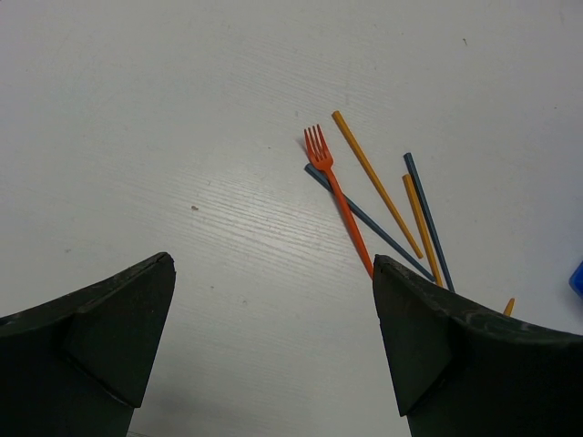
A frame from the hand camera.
Prompt: The point at x=15, y=135 — depth? I need it in mm.
Response: ~338 millimetres

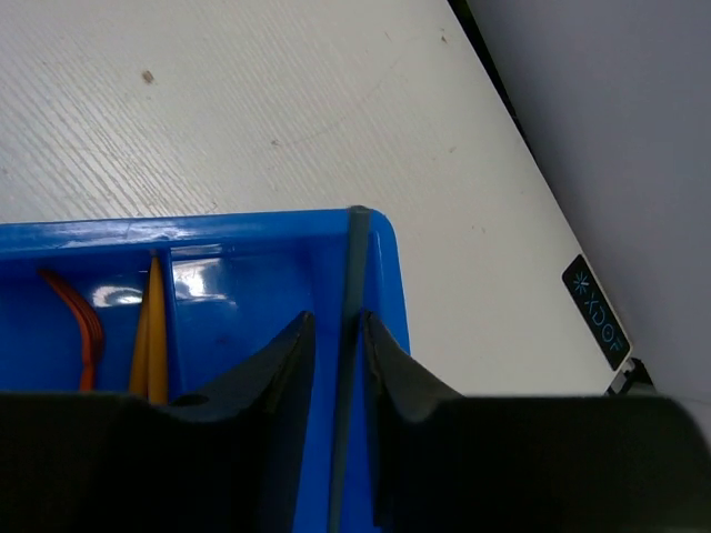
Prompt: The point at x=69, y=270 — depth? I need it in mm.
Response: ~196 millimetres

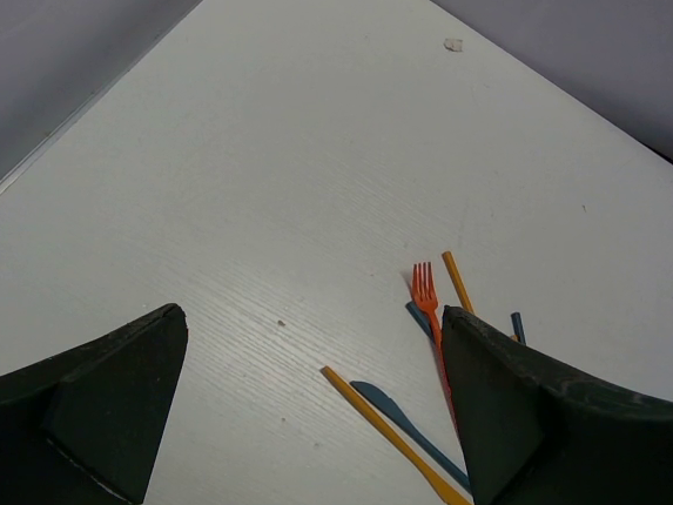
Prompt: The point at x=342, y=33 — depth? I need it in mm.
Response: ~557 millimetres

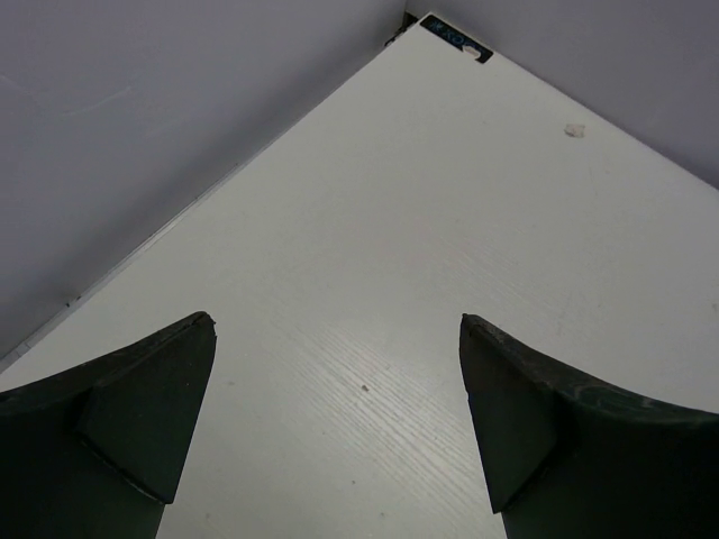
Prompt: The point at x=85, y=244 — depth? I need it in mm.
Response: ~420 millimetres

